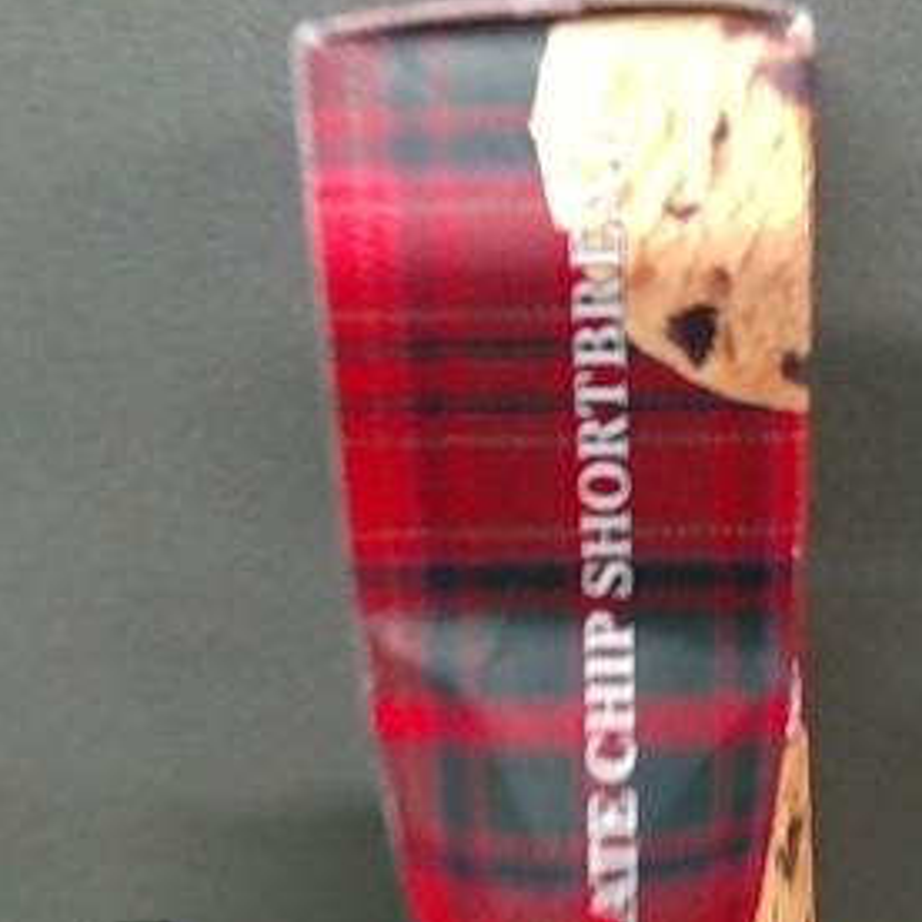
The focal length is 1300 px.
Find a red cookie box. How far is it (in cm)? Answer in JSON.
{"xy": [566, 529], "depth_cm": 12.2}
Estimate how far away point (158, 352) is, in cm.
18.5
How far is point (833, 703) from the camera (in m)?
0.202
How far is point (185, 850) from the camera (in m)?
0.209
